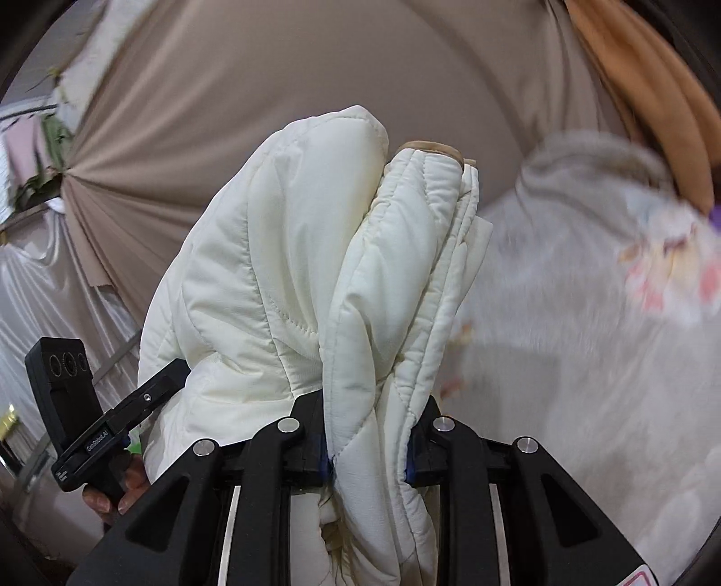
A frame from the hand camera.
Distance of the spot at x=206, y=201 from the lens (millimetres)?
approximately 588 millimetres

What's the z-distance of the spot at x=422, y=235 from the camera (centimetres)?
approximately 8.1 centimetres

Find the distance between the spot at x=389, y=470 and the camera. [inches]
approximately 2.8 inches

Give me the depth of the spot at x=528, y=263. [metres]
approximately 0.419 metres

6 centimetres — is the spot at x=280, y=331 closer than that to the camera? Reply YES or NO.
NO

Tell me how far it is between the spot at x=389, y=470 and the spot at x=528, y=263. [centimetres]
approximately 46.0 centimetres

